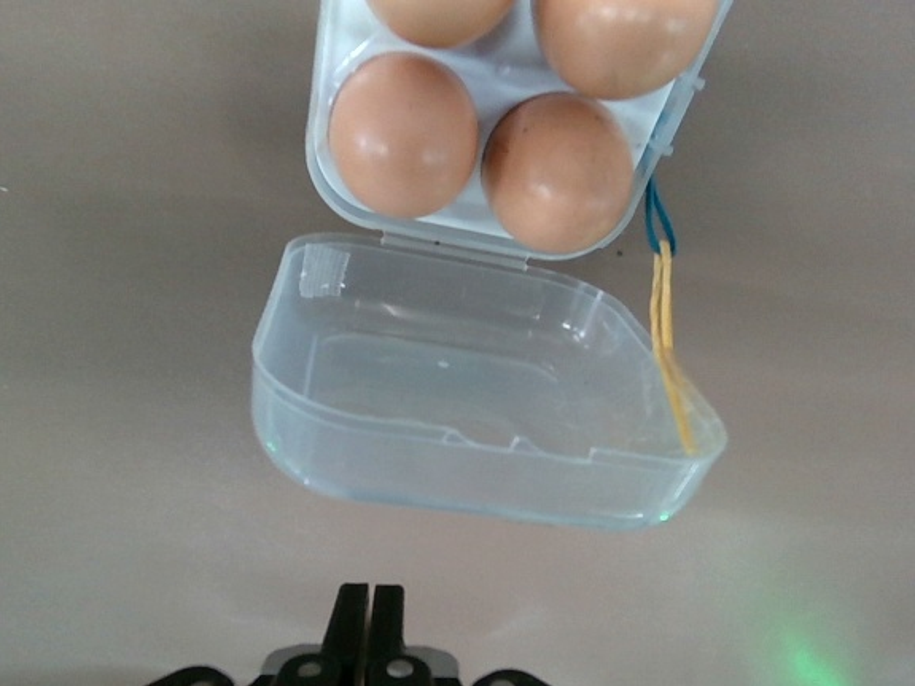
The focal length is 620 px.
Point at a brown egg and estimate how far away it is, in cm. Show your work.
Position in the image: (556, 158)
Endpoints: (524, 104), (593, 242)
Apparent size = sqrt((593 - 524)^2 + (242 - 104)^2) = 154 px
Physical size: about 4.3 cm
Depth = focal length * physical size / apparent size = 620 * 4.3 / 154 = 17.3 cm
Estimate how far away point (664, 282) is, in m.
0.173
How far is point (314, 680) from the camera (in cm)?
11.4
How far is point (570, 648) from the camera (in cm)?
44.1
